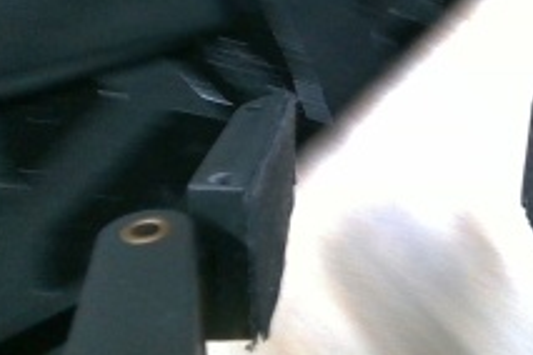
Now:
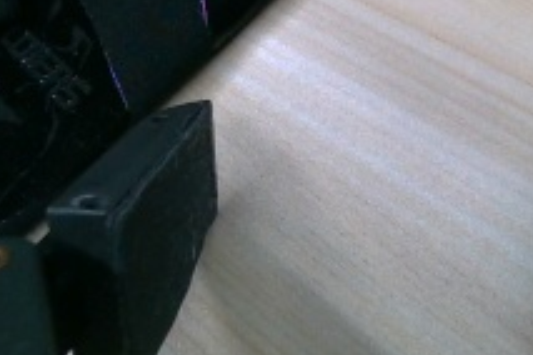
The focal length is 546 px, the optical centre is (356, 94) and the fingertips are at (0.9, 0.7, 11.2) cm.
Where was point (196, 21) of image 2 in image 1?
[367, 46]
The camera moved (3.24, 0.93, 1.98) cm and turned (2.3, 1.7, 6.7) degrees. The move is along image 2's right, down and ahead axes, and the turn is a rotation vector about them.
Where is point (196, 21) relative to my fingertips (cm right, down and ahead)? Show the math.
Match in image 1: (367, 46)
Lens distortion: small
With the camera's turn undone = (367, 46) rotated by (-2.3, -1.7, -6.7) degrees = (346, 68)
Disparity in x = 346 − 196 = 150 px
Pixels from centre = 346 − 356 = -10 px
Depth = (focal length × move right − pixels from centre × move ahead) ÷ disparity = (546 × 3.24 − (-10) × 1.98) ÷ 150 = (1769.04 − (-19.8)) ÷ 150 = 1788.84 ÷ 150 = 11.9 cm
Right of the camera = (x − centre x) × depth ÷ focal length = (196 − 356) × 11.9 ÷ 546 = -3.5 cm
Down from the camera = (y − centre y) × depth ÷ focal length = (21 − 94) × 11.9 ÷ 546 = -1.6 cm
From the fingertips = (right, down, depth) − fingertips = (-3.5, -1.6, 11.9) − (0.9, 0.7, 11.2) = (-4.4, -2.3, 0.7) cm
Between the fingers? no
